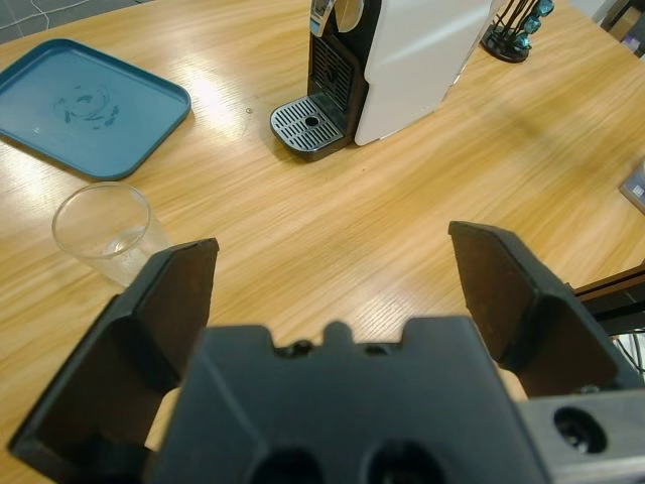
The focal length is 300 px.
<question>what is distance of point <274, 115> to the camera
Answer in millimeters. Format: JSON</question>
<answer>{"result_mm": 394}</answer>
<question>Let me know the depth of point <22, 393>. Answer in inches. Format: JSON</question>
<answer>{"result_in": 10.0}</answer>
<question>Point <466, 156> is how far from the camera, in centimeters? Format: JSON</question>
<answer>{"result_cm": 45.8}</answer>
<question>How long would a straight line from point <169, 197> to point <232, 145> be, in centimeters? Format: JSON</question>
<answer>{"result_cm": 10.6}</answer>
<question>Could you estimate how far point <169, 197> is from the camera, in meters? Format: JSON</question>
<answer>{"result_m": 0.351}</answer>
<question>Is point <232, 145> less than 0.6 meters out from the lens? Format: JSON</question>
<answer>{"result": true}</answer>
